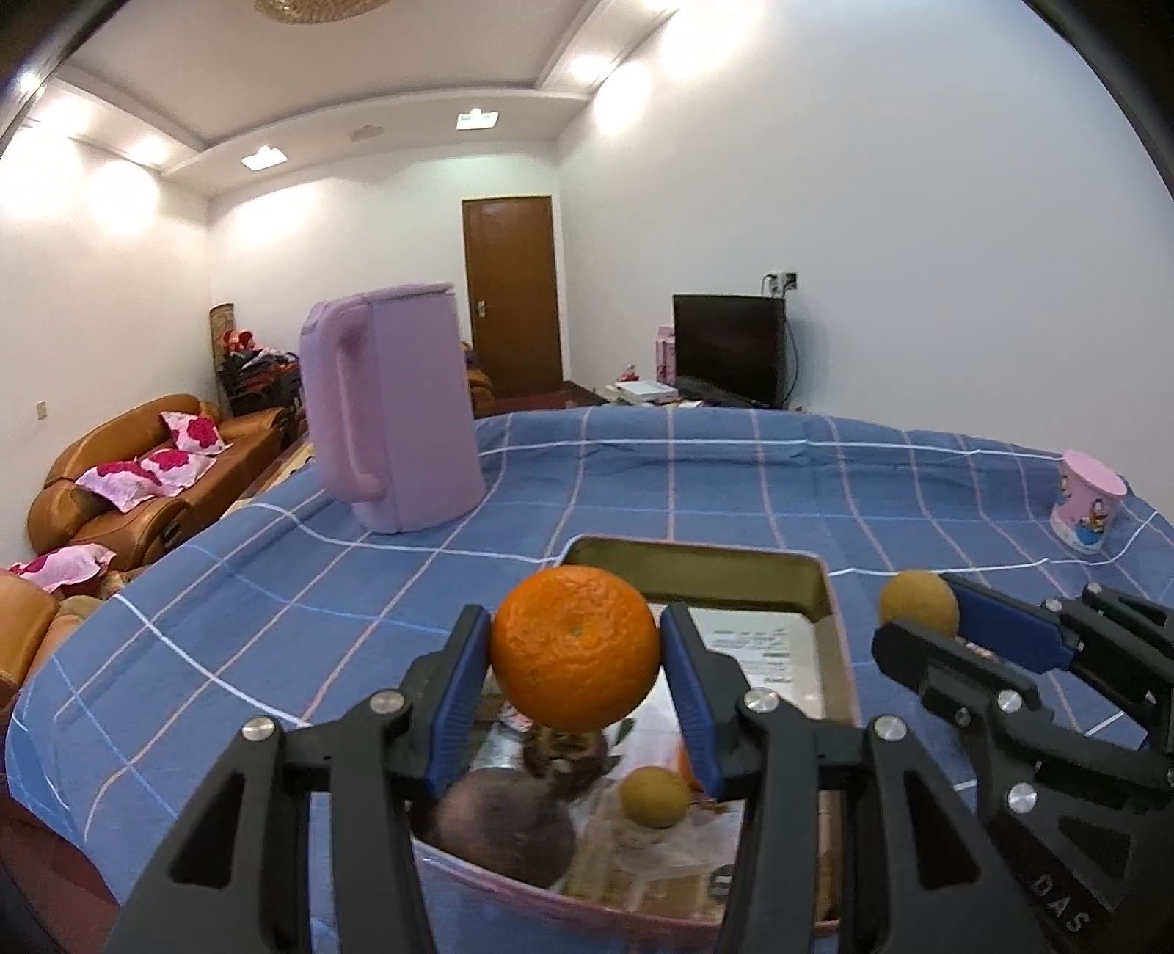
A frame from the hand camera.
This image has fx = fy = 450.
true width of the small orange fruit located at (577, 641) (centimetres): 4
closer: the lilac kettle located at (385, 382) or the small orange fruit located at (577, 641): small orange fruit
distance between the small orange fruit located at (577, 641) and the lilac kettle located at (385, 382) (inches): 12
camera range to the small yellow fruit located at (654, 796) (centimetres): 14
